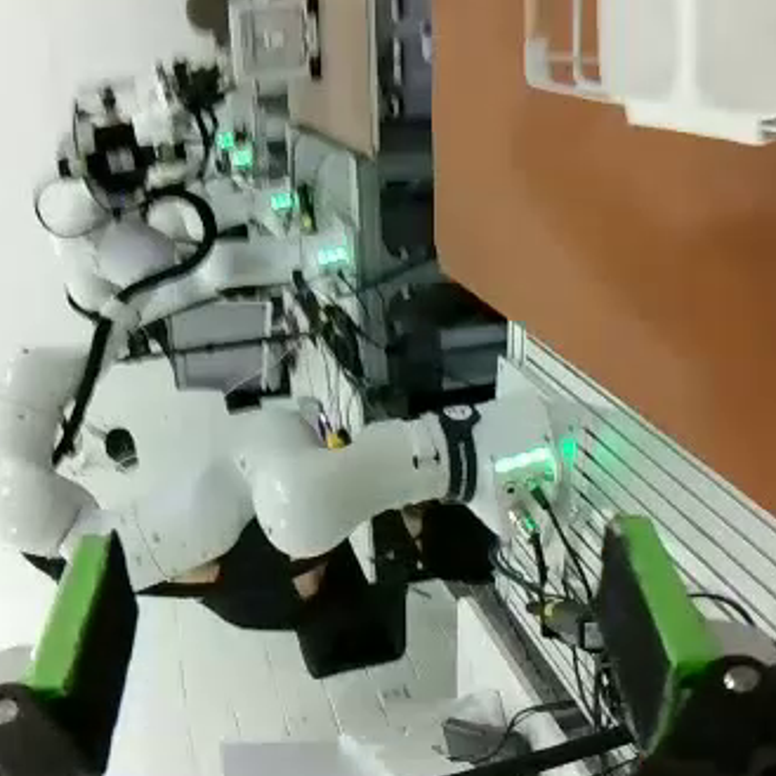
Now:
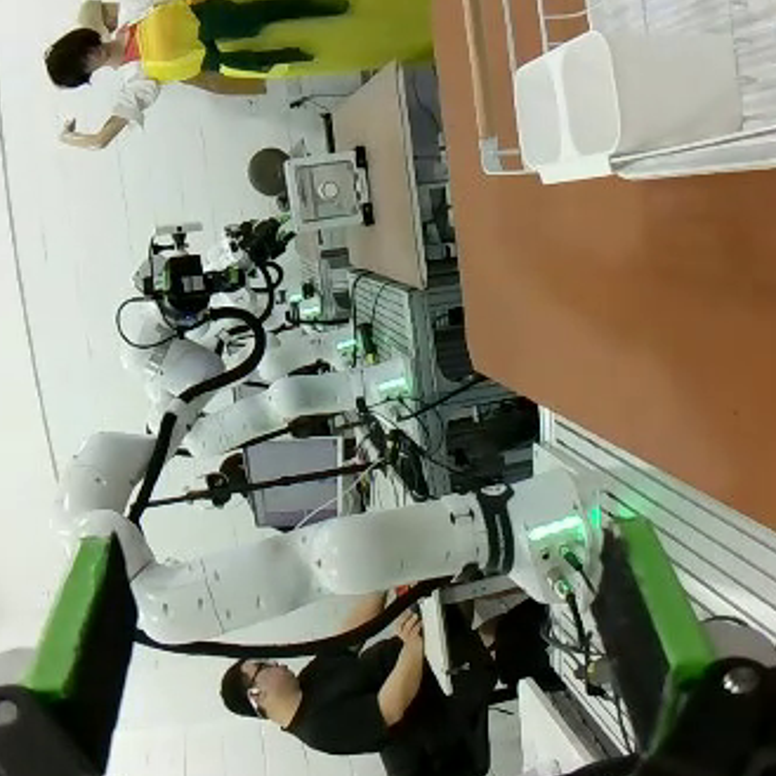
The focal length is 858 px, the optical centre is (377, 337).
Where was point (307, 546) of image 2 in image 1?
[248, 473]
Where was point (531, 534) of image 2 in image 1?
[497, 466]
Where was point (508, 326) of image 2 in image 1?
[493, 234]
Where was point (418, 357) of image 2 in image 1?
[362, 230]
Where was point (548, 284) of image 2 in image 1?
[554, 199]
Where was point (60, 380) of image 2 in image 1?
out of view
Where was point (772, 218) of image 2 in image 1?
out of view
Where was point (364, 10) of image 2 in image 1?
out of view
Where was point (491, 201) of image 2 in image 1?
[485, 88]
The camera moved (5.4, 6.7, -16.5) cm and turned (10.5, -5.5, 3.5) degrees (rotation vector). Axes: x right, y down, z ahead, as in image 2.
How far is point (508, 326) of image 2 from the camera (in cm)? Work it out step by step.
Same point in image 1: (493, 234)
Lens distortion: small
Without the rotation = (493, 234) rotated by (-10.5, 5.5, -3.5) degrees = (576, 382)
Disparity in x = 576 - 508 = 68 px
Pixels from centre = 576 - 377 = 199 px
Depth = (focal length * move right - pixels from centre * move ahead) / disparity = (858 * 5.4 - 199 * (-16.5)) / 68 = (4633.2 - (-3283.5)) / 68 = 7916.7 / 68 = 116.4 cm
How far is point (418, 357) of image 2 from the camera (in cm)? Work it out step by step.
Same point in image 1: (362, 230)
Lens distortion: small
Without the rotation = (362, 230) rotated by (-10.5, 5.5, -3.5) degrees = (443, 386)
Disparity in y = 386 - 357 = 29 px
Pixels from centre = 386 - 337 = 49 px
Depth = (focal length * move down - pixels from centre * move ahead) / disparity = (858 * 6.7 - 49 * (-16.5)) / 29 = (5748.6 - (-808.5)) / 29 = 6557.1 / 29 = 226.1 cm
